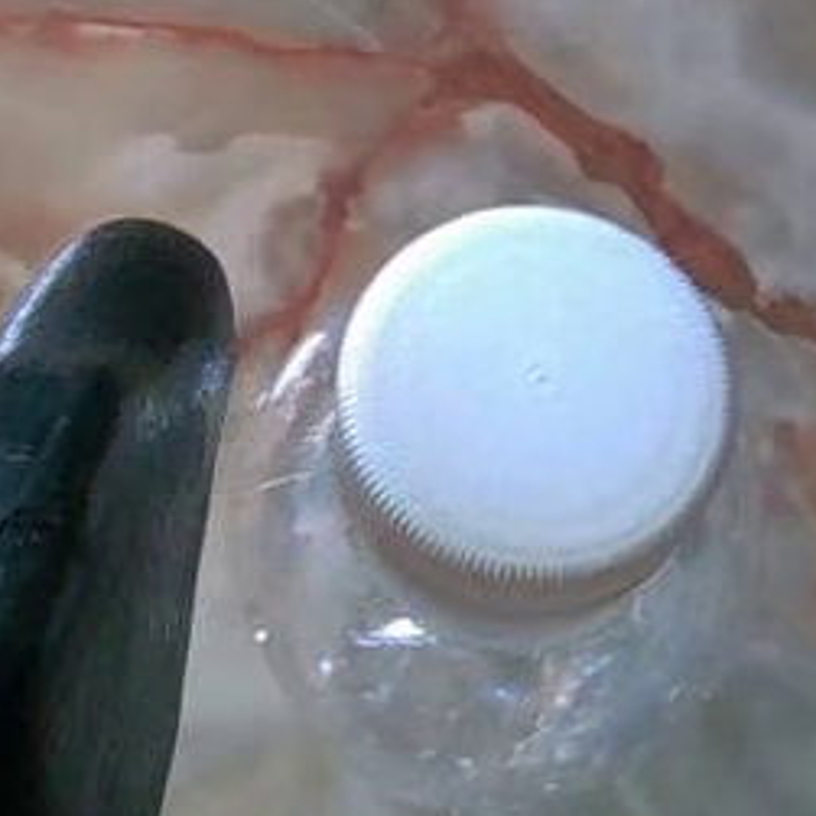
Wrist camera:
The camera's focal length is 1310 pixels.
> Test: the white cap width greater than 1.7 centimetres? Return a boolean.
true
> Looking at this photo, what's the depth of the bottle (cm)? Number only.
9.2
